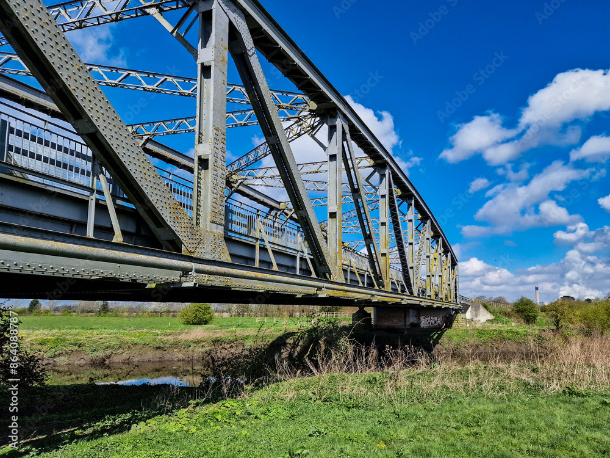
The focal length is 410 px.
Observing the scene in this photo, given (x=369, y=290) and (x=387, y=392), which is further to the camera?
(x=369, y=290)

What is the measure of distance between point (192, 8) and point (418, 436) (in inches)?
367

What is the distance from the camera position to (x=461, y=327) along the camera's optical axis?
48062 millimetres

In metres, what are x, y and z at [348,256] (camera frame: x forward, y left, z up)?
(18.66, -1.96, -1.22)

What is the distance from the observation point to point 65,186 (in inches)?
264

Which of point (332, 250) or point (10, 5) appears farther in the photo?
point (332, 250)

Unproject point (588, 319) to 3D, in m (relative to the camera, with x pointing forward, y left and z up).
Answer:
(34.56, -23.63, -7.50)

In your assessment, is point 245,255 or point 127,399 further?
point 127,399

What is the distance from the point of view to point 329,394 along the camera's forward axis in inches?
434

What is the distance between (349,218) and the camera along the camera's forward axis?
118 feet

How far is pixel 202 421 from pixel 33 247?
5917mm

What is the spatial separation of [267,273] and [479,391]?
22.2 feet

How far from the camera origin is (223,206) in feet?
25.4

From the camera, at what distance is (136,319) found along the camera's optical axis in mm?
49938

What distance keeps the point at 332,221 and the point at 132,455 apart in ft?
27.9

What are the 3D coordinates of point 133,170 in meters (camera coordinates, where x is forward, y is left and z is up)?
(5.90, 2.44, 0.84)

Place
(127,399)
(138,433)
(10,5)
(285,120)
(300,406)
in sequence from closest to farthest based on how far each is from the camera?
1. (10,5)
2. (138,433)
3. (300,406)
4. (127,399)
5. (285,120)

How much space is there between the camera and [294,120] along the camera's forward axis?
17.4 m

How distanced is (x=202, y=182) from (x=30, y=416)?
1103 cm

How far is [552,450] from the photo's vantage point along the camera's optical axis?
6.50 m

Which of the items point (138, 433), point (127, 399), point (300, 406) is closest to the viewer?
point (138, 433)

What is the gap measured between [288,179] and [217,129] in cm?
297

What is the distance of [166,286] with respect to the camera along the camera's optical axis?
650cm
